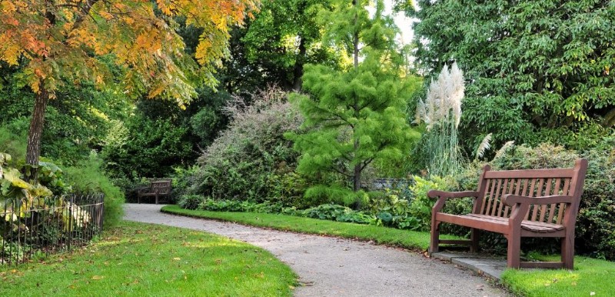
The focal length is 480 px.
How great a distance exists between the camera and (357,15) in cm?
1177

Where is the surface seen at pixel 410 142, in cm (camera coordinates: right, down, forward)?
(243, -14, 1134)

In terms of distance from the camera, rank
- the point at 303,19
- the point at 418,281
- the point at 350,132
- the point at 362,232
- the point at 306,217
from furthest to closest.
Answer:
the point at 303,19, the point at 350,132, the point at 306,217, the point at 362,232, the point at 418,281

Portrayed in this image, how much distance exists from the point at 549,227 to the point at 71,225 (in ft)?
20.7

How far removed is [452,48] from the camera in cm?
1666

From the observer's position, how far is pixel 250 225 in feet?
35.3

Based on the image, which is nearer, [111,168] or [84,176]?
[84,176]

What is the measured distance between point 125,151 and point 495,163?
65.1 ft

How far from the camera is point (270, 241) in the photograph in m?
8.05

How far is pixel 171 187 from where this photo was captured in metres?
20.7

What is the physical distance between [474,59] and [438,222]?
11.4 metres

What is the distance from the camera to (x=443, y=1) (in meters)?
17.7

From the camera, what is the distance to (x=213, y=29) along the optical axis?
24.9ft

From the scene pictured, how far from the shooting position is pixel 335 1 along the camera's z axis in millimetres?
12078

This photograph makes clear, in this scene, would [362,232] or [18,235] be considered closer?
[18,235]

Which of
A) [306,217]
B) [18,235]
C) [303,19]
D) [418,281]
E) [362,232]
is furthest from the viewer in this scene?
[303,19]

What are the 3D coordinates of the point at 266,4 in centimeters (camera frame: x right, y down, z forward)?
(-190, -664, 2222)

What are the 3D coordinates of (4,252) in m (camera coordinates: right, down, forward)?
(-3.63, 1.25, 5.77)

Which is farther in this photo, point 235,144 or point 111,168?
point 111,168

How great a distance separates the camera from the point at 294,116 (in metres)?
15.2

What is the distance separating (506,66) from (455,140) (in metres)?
5.50

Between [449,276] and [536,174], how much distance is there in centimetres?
157

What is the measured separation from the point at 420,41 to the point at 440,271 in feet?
46.5
